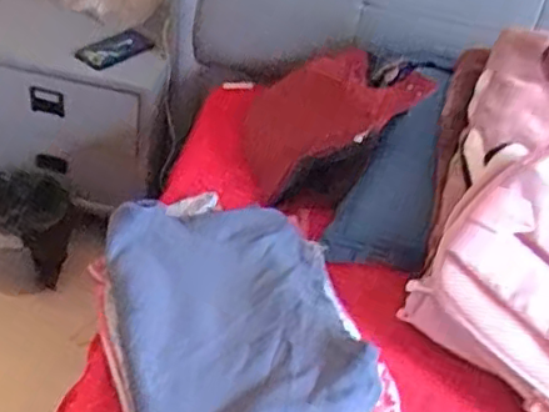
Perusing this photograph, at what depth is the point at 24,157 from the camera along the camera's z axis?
151.2cm

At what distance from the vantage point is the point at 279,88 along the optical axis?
141.2 cm

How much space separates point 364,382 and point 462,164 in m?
0.384

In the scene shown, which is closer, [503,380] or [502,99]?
[503,380]

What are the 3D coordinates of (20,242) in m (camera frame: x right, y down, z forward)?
(-0.542, 0.078, 1.504)

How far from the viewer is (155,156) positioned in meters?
1.462

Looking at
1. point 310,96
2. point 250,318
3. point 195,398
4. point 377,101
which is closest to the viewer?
point 195,398

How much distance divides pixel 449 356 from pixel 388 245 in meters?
0.202

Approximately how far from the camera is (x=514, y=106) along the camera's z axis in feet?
3.546

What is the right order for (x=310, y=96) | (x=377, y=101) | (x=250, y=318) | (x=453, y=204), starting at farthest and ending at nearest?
(x=310, y=96), (x=377, y=101), (x=453, y=204), (x=250, y=318)

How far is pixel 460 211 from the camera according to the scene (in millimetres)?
1025

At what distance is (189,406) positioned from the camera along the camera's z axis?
823 millimetres

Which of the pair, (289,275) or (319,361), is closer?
(319,361)

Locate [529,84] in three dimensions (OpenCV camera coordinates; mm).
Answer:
(360, -173, 1082)

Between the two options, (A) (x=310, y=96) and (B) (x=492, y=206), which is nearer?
(B) (x=492, y=206)

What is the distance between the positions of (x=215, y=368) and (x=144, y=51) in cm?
78.4

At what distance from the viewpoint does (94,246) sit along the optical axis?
1.525 m

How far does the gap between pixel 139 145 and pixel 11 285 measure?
16.70 inches

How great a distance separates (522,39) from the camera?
1144mm

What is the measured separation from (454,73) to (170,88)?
1.743 feet

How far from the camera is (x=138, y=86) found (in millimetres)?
1434

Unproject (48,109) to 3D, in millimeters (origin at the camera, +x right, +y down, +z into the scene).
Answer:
(-469, -202, 1472)

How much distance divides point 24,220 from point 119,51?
41.6cm
